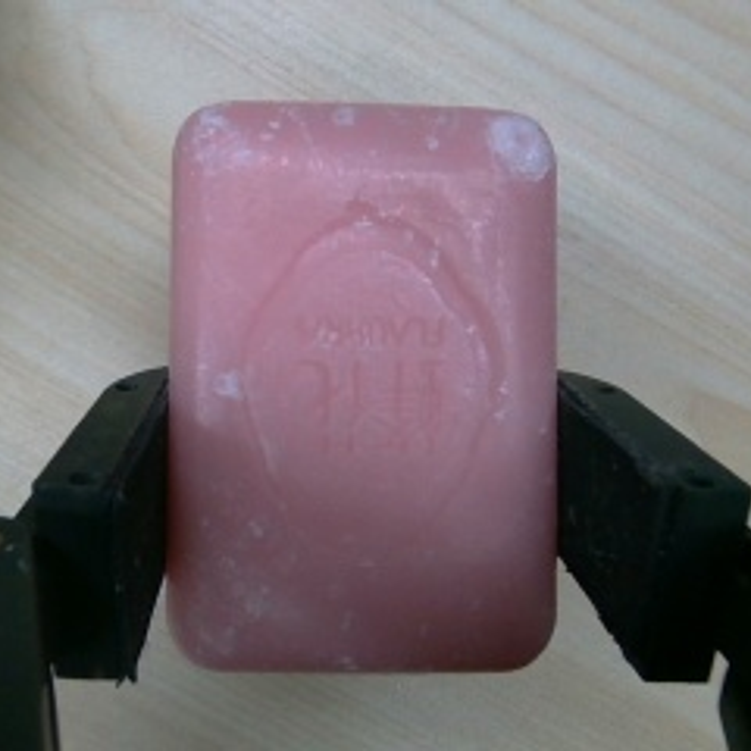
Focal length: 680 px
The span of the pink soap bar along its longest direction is 6.9 cm.
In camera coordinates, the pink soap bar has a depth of 8.3 cm.
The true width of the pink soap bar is 4.8 cm.
